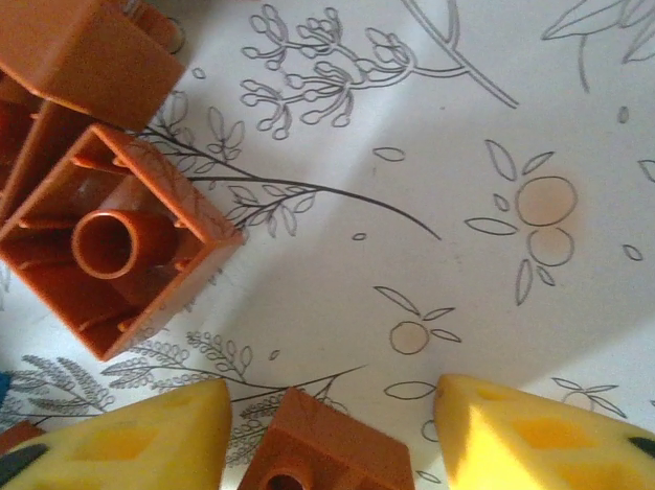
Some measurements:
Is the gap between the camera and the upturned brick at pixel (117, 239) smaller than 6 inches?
Yes

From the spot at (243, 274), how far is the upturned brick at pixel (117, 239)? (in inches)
That's roughly 1.1 inches.

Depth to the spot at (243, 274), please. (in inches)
Estimated at 3.8 inches.

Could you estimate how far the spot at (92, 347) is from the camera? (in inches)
Depth: 2.9 inches.

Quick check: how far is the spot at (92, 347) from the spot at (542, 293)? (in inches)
Roughly 3.6 inches.

